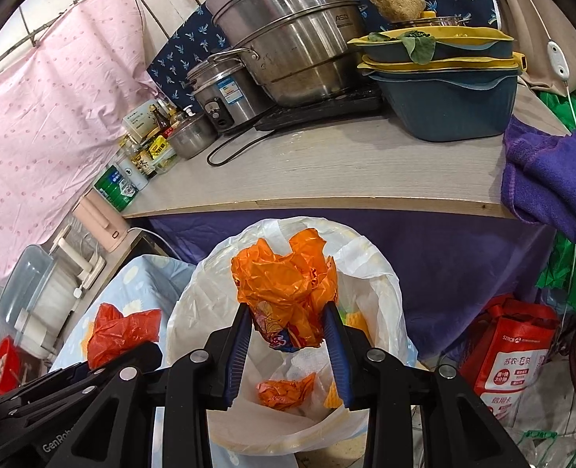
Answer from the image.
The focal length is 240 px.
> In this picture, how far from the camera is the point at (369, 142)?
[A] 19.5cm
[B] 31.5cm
[B]
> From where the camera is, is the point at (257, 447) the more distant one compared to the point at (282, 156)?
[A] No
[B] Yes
[A]
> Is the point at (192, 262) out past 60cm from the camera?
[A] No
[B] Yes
[B]
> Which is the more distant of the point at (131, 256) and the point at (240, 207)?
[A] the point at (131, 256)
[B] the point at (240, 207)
[A]
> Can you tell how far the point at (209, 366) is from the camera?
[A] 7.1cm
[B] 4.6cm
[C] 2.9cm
[A]
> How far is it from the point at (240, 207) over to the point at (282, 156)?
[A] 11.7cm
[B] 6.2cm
[A]
